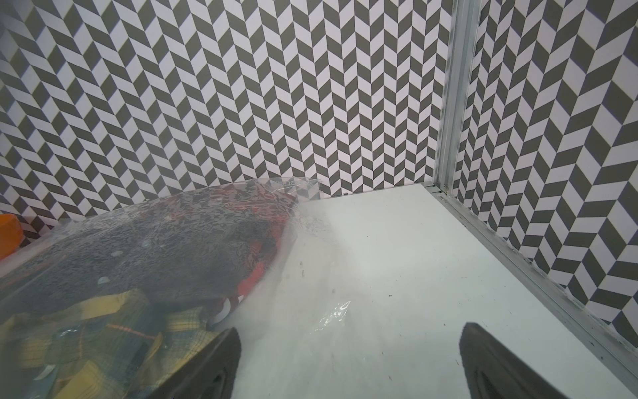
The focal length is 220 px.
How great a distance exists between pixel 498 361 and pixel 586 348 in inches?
9.63

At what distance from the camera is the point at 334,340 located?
221 mm

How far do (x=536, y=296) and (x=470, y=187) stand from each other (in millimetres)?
214

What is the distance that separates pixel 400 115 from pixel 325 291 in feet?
1.168

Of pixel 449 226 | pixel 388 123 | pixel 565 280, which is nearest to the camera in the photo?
pixel 565 280

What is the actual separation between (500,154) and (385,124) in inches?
8.00

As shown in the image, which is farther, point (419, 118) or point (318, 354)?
point (419, 118)

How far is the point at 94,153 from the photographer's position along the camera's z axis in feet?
1.325

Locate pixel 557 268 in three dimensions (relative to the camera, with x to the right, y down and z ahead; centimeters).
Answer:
(29.6, 7.6, 28.8)

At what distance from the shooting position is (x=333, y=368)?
0.659 ft

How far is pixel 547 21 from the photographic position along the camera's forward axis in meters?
0.259

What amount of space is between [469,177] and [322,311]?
0.370 metres

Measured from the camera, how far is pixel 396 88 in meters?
0.429

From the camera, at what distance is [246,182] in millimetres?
460

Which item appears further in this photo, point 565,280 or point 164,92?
point 164,92

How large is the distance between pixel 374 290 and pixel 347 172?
0.273 m

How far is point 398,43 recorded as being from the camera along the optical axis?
0.394 metres

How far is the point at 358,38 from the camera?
15.04 inches

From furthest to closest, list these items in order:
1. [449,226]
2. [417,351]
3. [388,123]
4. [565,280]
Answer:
[388,123] → [449,226] → [565,280] → [417,351]

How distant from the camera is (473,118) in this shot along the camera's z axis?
403 mm

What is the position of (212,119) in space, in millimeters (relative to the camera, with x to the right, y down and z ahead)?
(-213, -147, 408)

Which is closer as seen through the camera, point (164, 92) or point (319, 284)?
point (319, 284)

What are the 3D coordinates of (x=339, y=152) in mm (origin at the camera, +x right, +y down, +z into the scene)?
(23, -103, 469)
